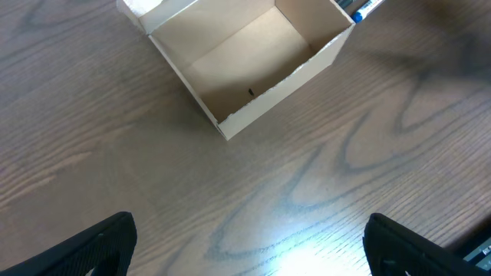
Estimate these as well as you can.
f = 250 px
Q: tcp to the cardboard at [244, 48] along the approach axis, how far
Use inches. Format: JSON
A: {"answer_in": 13.0}
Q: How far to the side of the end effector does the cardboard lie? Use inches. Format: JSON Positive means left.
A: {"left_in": 0.2}
